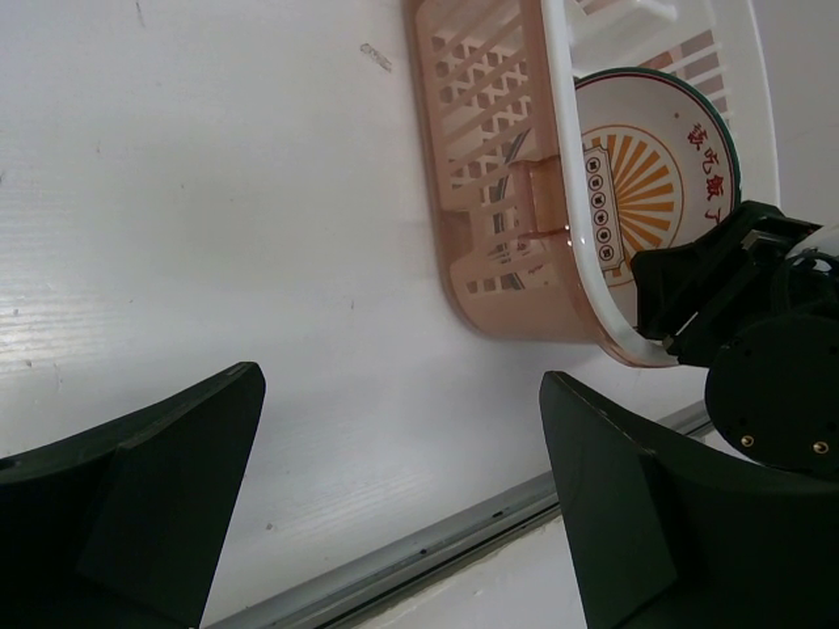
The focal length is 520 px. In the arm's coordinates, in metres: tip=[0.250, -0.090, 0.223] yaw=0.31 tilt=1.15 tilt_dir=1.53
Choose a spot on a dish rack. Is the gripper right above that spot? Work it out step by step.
Dish rack: pixel (500, 64)
Going straight down, the gripper lands at: (205, 384)
Offset right in the picture ≈ 0.140 m
Offset up in the picture ≈ 0.209 m
Picture right, in the arm's axes = (cos(yaw), sin(yaw)) = (cos(0.31), sin(0.31)) = (0.952, 0.305)
Picture up, in the arm's axes = (-sin(yaw), cos(yaw)) = (-0.305, 0.952)
Move = offset right × picture right + offset up × picture up = 0.140 × (0.952, 0.305) + 0.209 × (-0.305, 0.952) = (0.070, 0.242) m
New position = tip + move = (0.250, -0.090) + (0.070, 0.242) = (0.320, 0.152) m
Distance to move = √(0.070² + 0.242²) = 0.252 m
Lined up (within 0.02 m)? 0.252 ≥ 0.02, so no
